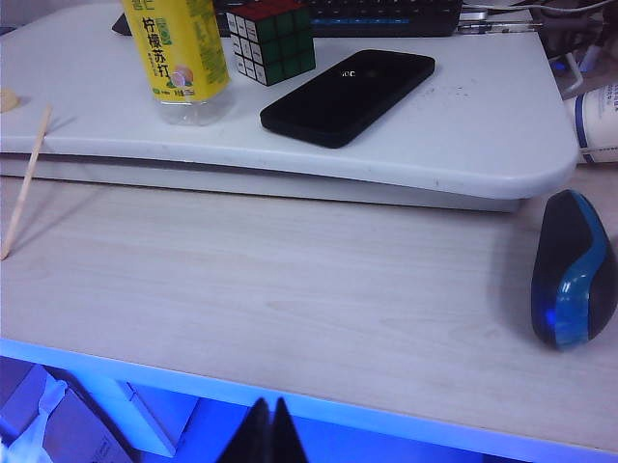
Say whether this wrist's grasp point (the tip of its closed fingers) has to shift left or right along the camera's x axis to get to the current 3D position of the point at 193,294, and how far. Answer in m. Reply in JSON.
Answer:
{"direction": "left", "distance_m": 0.074}

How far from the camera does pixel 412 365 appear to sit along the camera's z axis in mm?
246

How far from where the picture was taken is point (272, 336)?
271 millimetres

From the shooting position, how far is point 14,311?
30.8 cm

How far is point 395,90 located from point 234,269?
0.193 metres

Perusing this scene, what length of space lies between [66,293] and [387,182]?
0.242 metres

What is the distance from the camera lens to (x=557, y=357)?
0.241 meters

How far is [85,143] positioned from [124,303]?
0.155 metres

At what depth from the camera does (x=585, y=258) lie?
8.63 inches

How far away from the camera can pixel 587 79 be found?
1.535ft

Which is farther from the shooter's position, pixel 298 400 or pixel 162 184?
pixel 162 184

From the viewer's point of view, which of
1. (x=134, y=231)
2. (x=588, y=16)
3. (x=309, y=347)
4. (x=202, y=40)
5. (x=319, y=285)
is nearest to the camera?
(x=309, y=347)

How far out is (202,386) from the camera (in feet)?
0.848

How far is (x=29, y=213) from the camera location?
1.297 feet

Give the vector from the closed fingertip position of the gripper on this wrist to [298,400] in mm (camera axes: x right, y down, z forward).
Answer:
(0, 56, 145)

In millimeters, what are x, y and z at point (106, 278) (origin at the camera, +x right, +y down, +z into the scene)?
(-153, 35, 324)

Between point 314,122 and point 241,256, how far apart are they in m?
0.113

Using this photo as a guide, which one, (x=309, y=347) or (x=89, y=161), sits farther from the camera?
(x=89, y=161)

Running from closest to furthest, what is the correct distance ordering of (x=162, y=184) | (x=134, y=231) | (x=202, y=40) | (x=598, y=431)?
1. (x=598, y=431)
2. (x=202, y=40)
3. (x=134, y=231)
4. (x=162, y=184)

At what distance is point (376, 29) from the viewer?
1.570 ft

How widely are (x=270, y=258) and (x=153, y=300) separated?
0.281 feet

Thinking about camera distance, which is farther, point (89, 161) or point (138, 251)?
point (89, 161)

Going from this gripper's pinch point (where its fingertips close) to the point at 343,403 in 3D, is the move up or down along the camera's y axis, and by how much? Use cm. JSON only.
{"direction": "down", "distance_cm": 5.5}

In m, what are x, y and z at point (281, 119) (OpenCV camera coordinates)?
(-0.026, -0.086, 0.339)

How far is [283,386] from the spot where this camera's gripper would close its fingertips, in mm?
157

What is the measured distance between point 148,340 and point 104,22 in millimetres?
574

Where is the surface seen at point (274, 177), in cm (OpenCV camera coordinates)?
(-3.2, -4.3, 35.0)
